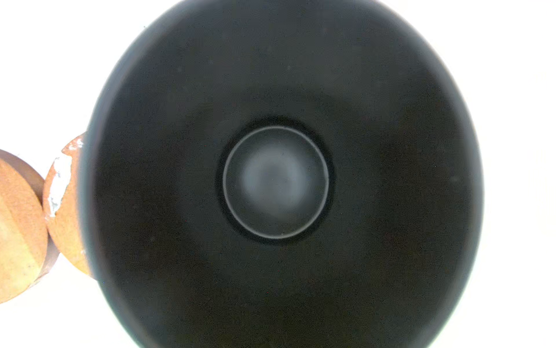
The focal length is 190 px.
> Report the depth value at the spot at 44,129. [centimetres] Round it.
14 cm.
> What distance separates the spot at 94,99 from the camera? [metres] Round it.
0.14 m.
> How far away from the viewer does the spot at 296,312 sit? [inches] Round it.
3 in.
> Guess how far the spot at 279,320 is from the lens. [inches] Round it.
3 in.
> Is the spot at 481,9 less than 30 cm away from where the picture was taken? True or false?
True.
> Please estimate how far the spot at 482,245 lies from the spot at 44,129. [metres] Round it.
0.36 m.
